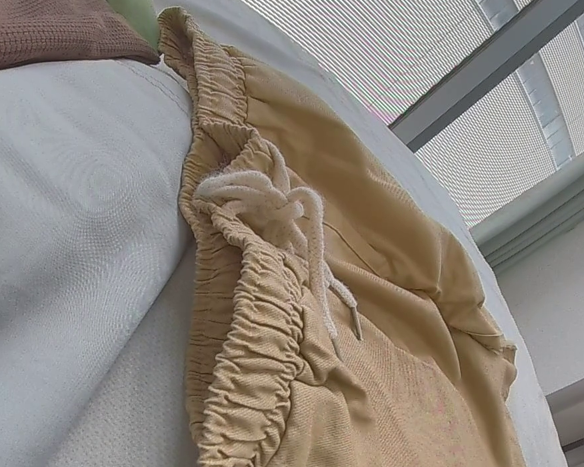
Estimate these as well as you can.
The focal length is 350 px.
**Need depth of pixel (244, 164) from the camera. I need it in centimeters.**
14.6 centimeters.

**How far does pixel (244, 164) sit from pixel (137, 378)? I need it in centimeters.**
9.5 centimeters.

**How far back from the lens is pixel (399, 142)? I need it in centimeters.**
126.6 centimeters.

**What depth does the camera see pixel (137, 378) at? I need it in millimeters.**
98 millimeters.

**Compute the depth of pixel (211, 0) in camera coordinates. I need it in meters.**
0.555 meters.

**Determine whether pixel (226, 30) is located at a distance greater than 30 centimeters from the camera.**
Yes.

